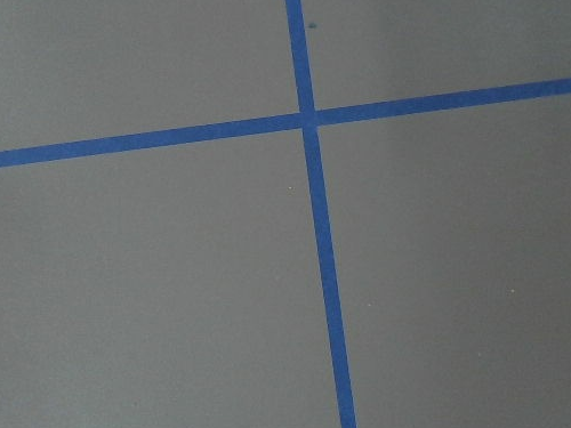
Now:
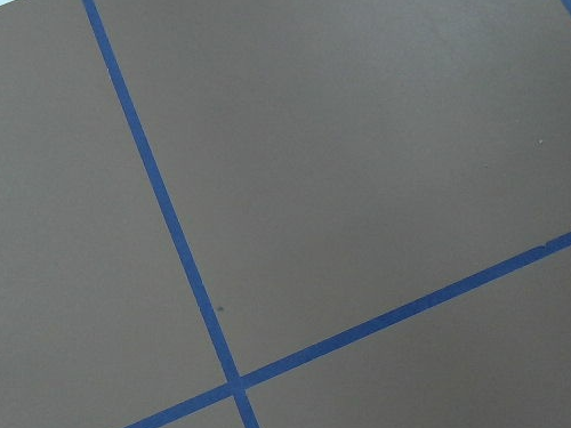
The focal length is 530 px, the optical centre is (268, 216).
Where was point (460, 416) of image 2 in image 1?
[543, 217]
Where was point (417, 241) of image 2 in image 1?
[565, 13]
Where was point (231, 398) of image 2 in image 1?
[299, 131]
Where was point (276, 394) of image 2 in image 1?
[351, 140]
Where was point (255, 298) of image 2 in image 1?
[356, 26]
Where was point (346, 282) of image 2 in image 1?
[467, 38]
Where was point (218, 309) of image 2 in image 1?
[309, 27]
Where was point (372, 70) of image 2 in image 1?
out of view
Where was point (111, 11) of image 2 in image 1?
out of view
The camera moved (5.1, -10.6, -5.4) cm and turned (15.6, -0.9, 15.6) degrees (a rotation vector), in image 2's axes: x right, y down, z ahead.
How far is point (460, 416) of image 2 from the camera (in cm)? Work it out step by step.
In image 1: (543, 217)
Lens distortion: small
Without the rotation = (543, 217) rotated by (-15.6, 0.9, -15.6) degrees = (569, 285)
Shift in y = 285 - 416 = -131 px
Pixels from centre = 285 - 216 = 69 px
Depth = (focal length * move down - pixels from centre * move ahead) / shift = (530 * (-10.6) - 69 * (-5.4)) / (-131) = (-5618 - (-372.6)) / (-131) = -5245.4 / (-131) = 40.0 cm
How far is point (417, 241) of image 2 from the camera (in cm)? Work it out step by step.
In image 1: (565, 13)
Lens distortion: small
Without the rotation = (565, 13) rotated by (-15.6, 0.9, -15.6) degrees = (509, 97)
Shift in y = 97 - 241 = -144 px
Pixels from centre = 97 - 216 = -119 px
Depth = (focal length * move down - pixels from centre * move ahead) / shift = (530 * (-10.6) - (-119) * (-5.4)) / (-144) = (-5618 - 642.6) / (-144) = -6260.6 / (-144) = 43.5 cm
